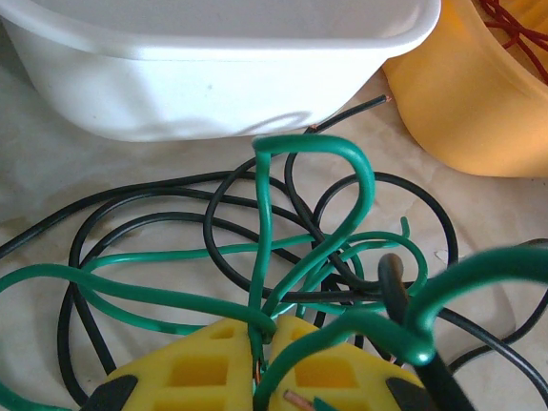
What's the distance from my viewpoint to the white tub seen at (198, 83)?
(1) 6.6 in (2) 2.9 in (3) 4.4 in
3
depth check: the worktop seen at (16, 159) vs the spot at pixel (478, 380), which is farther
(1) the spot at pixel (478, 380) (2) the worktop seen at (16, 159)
1
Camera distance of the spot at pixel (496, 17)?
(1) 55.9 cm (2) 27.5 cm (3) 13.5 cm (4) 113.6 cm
2
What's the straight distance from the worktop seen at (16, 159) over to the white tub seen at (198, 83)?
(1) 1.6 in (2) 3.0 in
2
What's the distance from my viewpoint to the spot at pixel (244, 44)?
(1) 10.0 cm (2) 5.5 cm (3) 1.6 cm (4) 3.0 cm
1
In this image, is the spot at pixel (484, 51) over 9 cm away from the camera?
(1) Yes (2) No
1
